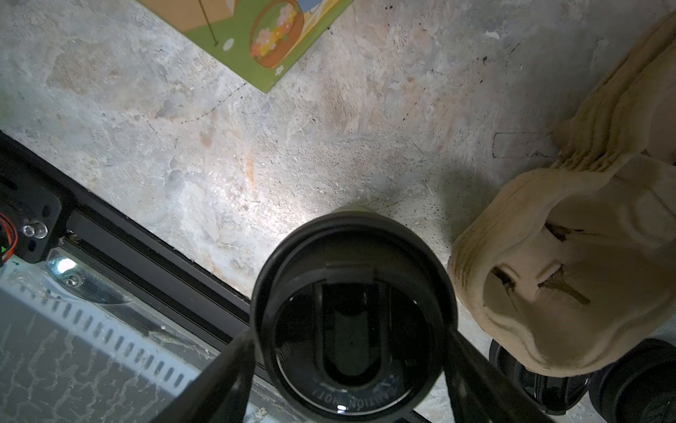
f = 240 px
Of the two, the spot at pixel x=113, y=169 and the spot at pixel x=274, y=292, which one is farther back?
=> spot at pixel x=113, y=169
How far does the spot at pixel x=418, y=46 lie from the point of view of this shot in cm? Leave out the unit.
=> 18.1
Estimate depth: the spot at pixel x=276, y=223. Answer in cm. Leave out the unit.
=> 20.9
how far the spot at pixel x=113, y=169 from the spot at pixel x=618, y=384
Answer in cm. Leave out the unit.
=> 47.2
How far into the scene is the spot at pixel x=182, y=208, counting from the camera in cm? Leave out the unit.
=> 20.9
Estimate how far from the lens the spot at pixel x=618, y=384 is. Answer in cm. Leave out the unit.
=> 20.7
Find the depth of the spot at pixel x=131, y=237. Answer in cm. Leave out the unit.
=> 21.5
